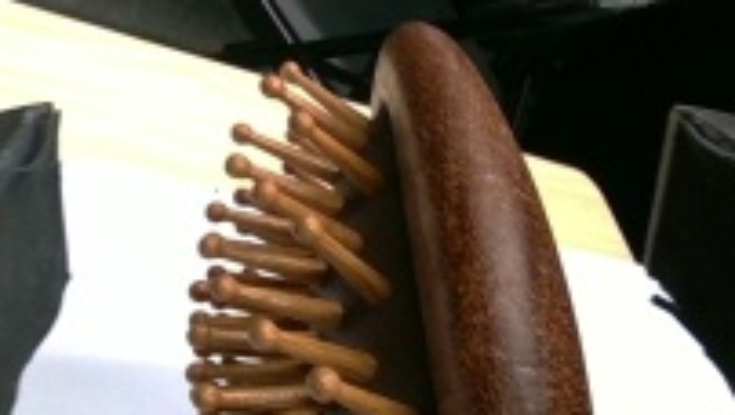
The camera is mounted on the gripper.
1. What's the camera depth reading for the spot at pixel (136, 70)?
0.381 metres
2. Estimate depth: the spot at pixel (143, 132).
0.363 metres
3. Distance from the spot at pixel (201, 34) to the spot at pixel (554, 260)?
1.489 metres
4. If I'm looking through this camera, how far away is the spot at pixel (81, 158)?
0.331 metres
